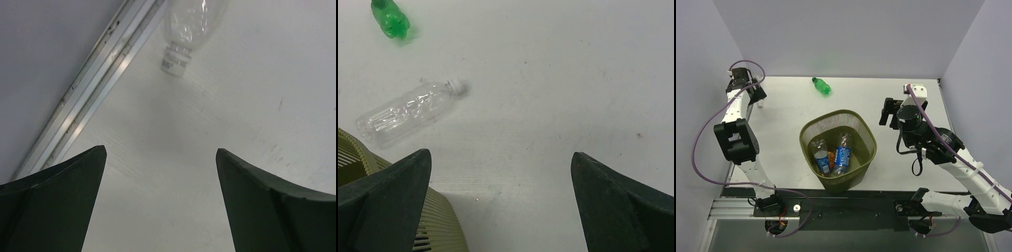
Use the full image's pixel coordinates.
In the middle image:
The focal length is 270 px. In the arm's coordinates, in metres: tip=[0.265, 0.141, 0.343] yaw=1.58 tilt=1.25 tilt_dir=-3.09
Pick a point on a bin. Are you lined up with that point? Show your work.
Bin: at (436, 247)
Spot straight below the gripper: (527, 206)
Offset right in the image ~ -0.093 m
Offset up in the image ~ -0.056 m
Image right, in the arm's axes = (cos(yaw), sin(yaw)) = (cos(1.58), sin(1.58)) = (-0.009, 1.000)
Image up, in the arm's axes = (-sin(yaw), cos(yaw)) = (-1.000, -0.009)
Move = offset right * image right + offset up * image up = -0.093 * (-0.009, 1.000) + (-0.056) * (-1.000, -0.009) = (0.057, -0.092) m
Target = tip + move = (0.265, 0.141) + (0.057, -0.092) = (0.322, 0.049) m
Length of the move = sqrt(0.057**2 + (-0.092)**2) = 0.108 m
Lined up (within 0.02 m)? 0.108 >= 0.02, so no
